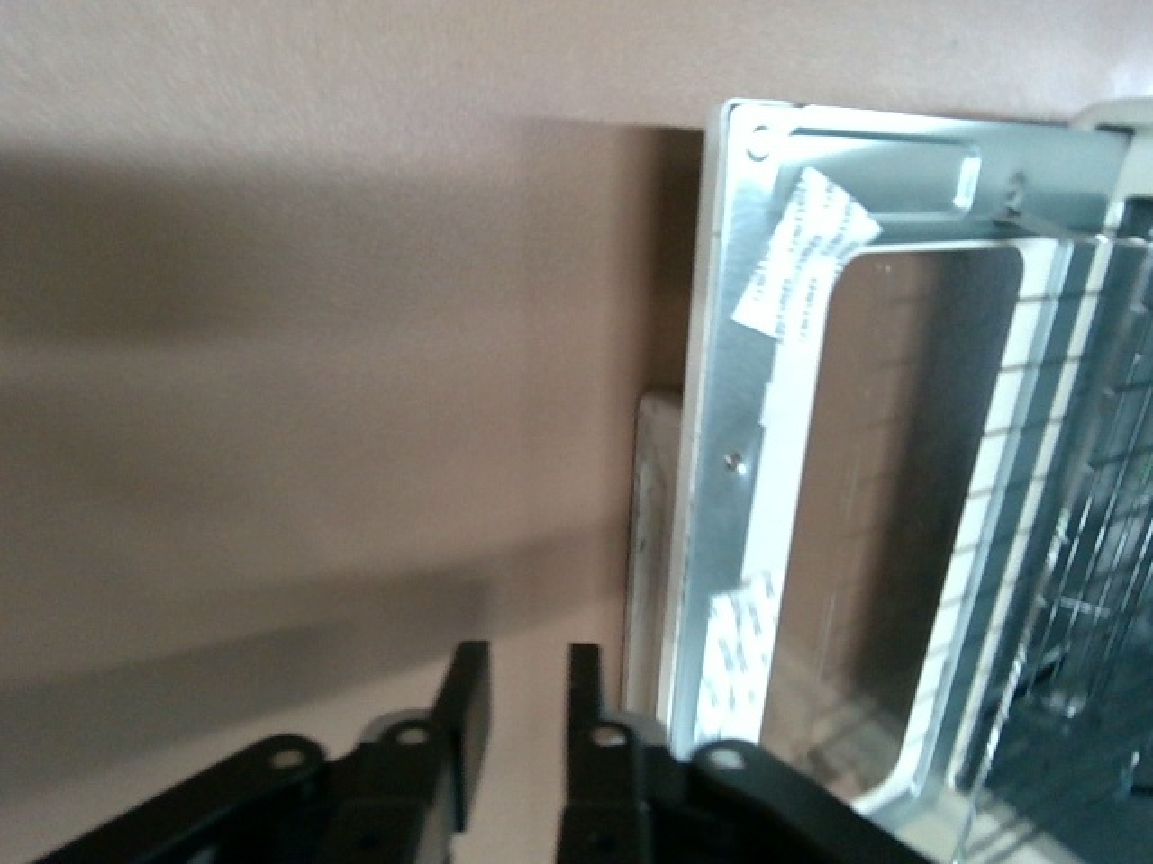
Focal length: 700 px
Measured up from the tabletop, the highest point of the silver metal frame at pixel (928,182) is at 1.7 in.
